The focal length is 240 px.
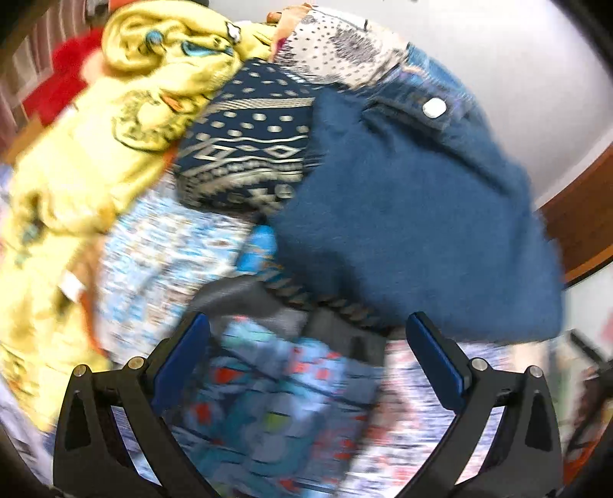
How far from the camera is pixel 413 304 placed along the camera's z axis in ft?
0.47

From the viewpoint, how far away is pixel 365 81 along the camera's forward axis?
0.34m

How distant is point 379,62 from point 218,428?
22.53 inches

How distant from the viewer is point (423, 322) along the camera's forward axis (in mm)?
90

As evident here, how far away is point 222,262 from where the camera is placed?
0.17 m

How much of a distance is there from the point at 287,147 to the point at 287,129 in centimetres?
2.3

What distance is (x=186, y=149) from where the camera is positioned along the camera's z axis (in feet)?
0.52

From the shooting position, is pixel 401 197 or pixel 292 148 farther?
pixel 292 148

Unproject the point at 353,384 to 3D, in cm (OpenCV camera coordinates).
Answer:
(2.8, 8.5, 12.5)

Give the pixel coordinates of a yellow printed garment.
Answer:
[95,161]

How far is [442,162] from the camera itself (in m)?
0.18

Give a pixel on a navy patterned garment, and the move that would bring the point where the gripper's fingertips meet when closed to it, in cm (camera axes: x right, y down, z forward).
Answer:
(245, 153), offset (-4.7, -10.6, 3.6)

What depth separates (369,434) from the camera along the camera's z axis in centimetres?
10.2

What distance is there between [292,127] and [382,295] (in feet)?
0.54

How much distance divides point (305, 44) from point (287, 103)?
0.751ft

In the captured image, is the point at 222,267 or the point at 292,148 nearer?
the point at 222,267

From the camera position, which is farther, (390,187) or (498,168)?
(498,168)

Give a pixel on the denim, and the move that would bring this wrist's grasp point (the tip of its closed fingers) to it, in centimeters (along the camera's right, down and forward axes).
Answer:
(414, 214), offset (7.9, -5.9, 2.9)

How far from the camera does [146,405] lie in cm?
4.2

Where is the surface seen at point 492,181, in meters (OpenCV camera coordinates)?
(0.210, -0.074, 0.198)
